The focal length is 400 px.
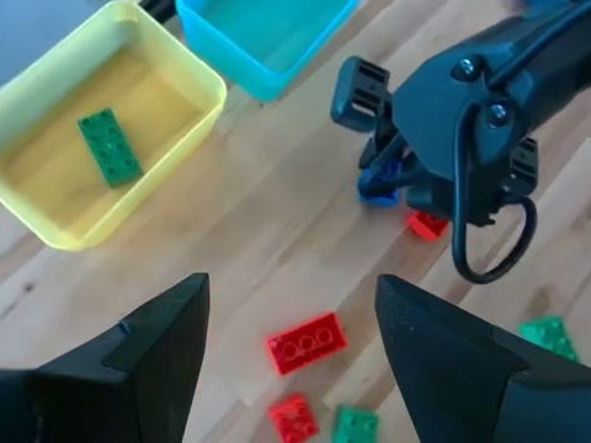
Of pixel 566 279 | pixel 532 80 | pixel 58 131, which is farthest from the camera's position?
pixel 566 279

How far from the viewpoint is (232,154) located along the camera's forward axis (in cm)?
38.0

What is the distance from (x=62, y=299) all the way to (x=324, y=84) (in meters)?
0.323

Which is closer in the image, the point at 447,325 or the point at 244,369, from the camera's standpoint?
the point at 447,325

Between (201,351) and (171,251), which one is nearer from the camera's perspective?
(201,351)

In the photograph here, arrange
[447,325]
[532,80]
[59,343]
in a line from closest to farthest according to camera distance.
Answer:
[447,325] → [532,80] → [59,343]

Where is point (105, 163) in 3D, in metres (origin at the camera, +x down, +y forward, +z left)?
(-0.050, 0.330, 0.164)

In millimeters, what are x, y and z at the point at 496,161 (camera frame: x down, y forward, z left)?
(-32, 223, -108)

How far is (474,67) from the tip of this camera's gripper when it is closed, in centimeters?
15.9

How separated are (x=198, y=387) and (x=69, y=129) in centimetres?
25.6

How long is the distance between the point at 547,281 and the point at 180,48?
1.387ft

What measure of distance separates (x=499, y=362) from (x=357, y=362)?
1.049 feet

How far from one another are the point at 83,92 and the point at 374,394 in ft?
1.259

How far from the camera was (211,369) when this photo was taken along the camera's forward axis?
1.102ft

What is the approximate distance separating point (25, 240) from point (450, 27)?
49.5cm

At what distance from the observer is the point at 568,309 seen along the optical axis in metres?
0.428

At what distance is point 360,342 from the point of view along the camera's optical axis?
371mm

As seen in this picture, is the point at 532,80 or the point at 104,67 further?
the point at 104,67

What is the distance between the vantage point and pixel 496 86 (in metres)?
0.200

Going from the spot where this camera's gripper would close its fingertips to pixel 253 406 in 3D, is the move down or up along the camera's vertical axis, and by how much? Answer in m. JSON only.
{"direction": "down", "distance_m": 0.139}

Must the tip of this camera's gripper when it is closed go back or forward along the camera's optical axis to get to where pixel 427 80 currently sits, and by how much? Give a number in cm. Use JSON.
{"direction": "forward", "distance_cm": 11.3}

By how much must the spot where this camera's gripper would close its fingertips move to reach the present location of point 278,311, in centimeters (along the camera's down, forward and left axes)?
(6.2, 25.0, 1.7)

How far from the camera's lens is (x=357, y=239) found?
0.391 meters

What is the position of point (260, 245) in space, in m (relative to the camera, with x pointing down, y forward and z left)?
(0.022, 0.368, 0.033)

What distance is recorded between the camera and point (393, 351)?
0.099 meters

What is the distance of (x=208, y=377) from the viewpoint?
1.097 ft

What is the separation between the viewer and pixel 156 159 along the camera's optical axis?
36.0 centimetres
